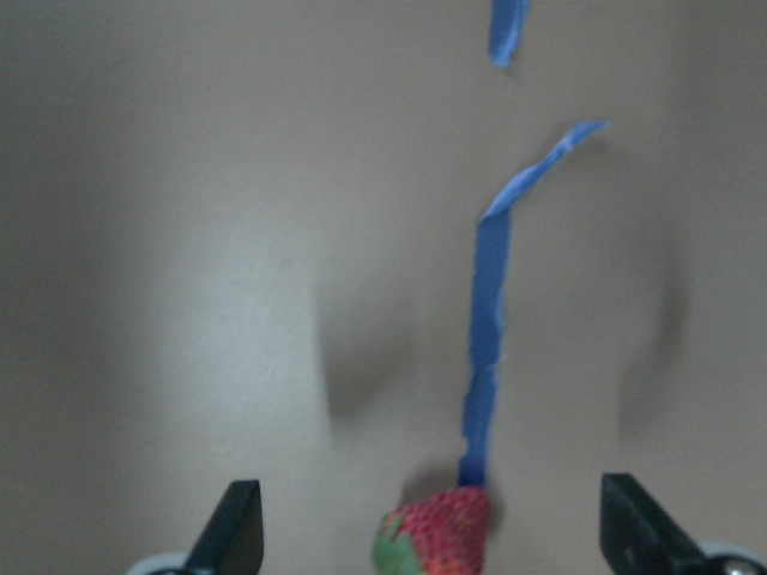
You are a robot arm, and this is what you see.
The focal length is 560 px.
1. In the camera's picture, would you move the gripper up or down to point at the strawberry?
down
